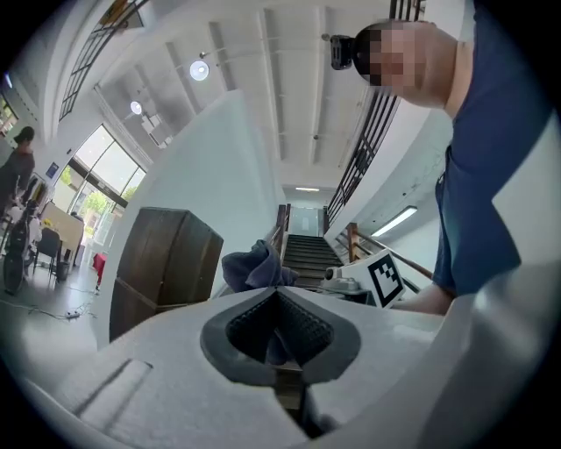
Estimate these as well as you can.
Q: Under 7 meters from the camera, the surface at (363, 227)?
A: Yep
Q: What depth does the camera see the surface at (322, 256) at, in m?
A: 2.88 meters
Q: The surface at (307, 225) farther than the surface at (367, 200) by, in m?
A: 5.08 meters
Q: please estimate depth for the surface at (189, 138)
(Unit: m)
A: 0.31 meters
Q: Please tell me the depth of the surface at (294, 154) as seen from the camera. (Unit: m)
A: 5.69 meters
